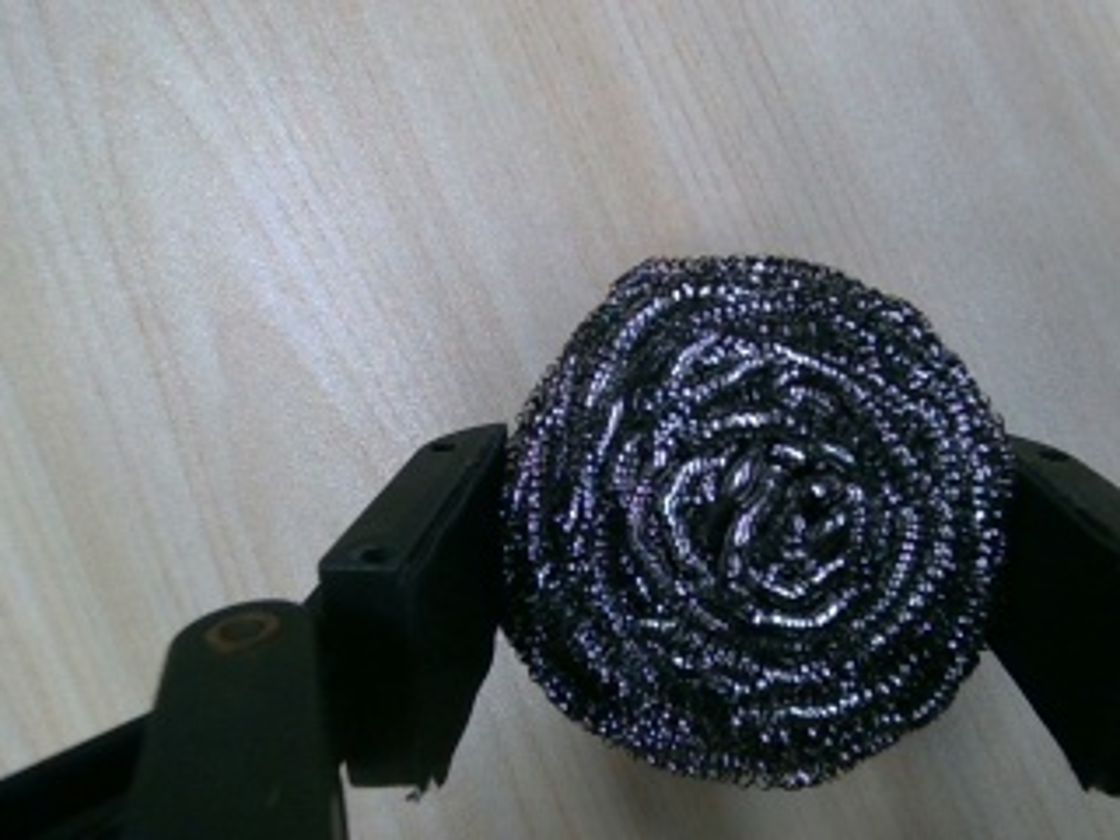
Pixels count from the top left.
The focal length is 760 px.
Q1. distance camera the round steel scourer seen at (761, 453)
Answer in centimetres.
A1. 7.6 cm

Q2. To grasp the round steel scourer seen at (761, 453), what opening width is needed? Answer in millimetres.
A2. 52 mm

